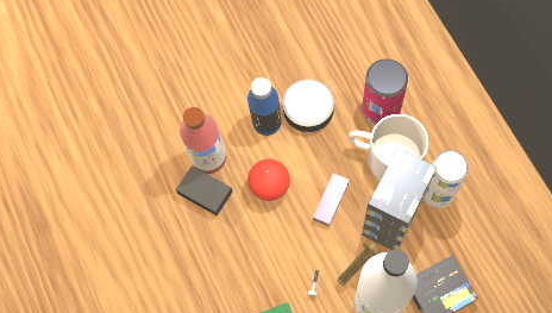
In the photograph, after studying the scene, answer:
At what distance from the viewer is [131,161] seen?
1295 millimetres

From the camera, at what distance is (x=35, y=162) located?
4.274 ft

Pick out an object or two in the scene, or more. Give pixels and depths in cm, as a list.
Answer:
- can [308,105]: 127.5 cm
- bottle [264,107]: 120.1 cm

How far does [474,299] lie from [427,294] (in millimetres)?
71

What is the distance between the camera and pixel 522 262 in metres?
1.199

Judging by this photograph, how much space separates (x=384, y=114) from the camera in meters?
1.246

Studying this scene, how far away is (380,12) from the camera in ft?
4.492

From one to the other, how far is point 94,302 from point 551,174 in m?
0.949

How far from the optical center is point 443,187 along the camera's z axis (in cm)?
113.7

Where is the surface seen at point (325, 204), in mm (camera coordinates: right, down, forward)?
(79, 76, 1233)

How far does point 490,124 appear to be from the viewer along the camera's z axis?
128.4 cm

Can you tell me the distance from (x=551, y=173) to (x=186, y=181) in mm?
792

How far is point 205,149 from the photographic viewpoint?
3.871ft

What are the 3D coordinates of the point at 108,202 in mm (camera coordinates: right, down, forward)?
(-265, 74, 1272)

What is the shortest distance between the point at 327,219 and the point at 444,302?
8.77 inches
